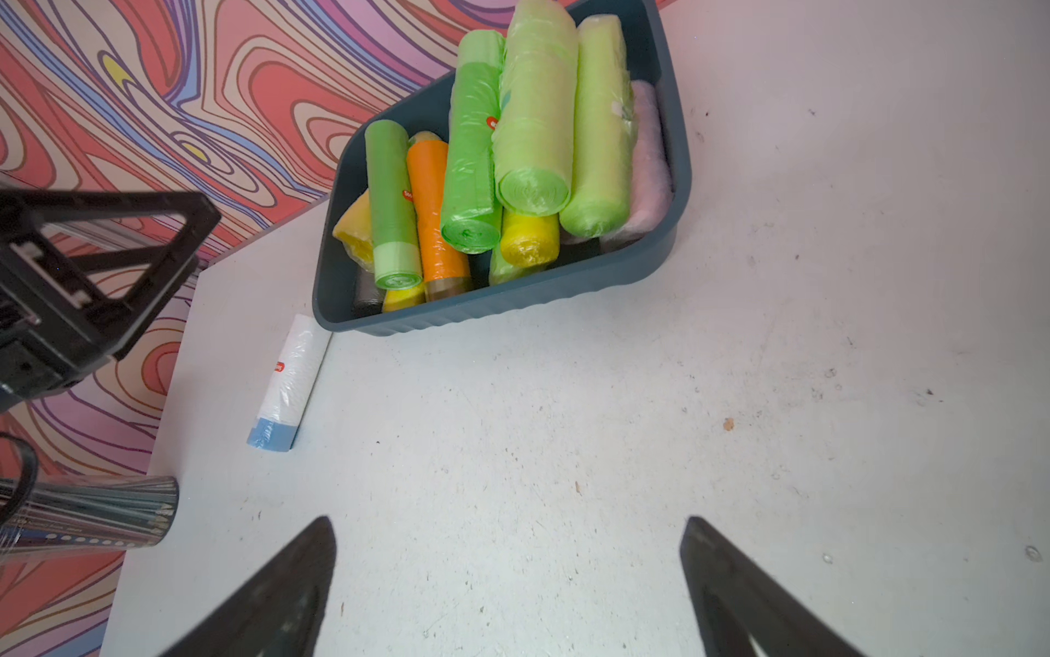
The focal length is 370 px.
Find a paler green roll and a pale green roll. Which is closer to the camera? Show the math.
Paler green roll: pixel (395, 238), depth ≈ 33.1 cm
Pale green roll: pixel (537, 85), depth ≈ 23.9 cm
Compare the depths: 23.9 < 33.1
Closer: pale green roll
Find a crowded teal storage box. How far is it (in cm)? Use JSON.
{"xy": [585, 270], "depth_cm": 24.3}
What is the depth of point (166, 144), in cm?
51.6
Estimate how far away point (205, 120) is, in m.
0.491
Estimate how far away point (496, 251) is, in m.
0.318
